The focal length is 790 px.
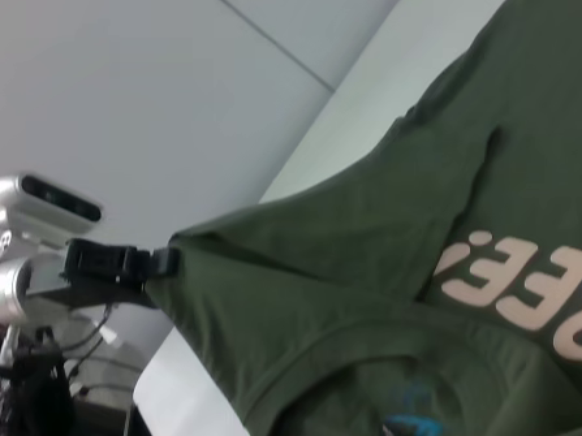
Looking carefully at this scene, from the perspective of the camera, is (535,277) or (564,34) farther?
(564,34)

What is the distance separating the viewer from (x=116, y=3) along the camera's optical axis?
892 millimetres

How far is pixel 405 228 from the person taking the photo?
0.545m

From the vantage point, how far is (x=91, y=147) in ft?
2.966

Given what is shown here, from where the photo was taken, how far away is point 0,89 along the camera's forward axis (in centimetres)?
86.3

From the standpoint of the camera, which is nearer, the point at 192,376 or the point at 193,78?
the point at 192,376

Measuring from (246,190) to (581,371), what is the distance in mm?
641

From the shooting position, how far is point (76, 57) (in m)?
0.885

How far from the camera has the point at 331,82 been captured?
99.3cm

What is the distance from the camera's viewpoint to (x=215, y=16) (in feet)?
3.062

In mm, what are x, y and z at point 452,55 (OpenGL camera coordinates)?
(149, 151, -729)

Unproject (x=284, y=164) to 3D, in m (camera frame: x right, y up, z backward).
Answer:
(-0.008, 0.067, -0.984)

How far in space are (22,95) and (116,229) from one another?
18.4cm

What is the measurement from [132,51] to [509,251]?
57.9cm

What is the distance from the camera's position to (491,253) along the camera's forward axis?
47.9 centimetres

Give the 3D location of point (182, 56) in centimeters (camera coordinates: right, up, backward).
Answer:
(-12.8, 19.1, -92.6)

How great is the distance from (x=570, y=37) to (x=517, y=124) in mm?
79

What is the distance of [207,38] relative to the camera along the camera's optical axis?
933 mm

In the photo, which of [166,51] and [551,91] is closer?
[551,91]

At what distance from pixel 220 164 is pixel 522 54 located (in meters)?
0.445

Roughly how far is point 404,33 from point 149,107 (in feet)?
1.005

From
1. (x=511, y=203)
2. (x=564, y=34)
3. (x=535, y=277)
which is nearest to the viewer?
(x=535, y=277)

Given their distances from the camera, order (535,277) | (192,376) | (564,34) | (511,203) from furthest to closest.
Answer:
(192,376), (564,34), (511,203), (535,277)
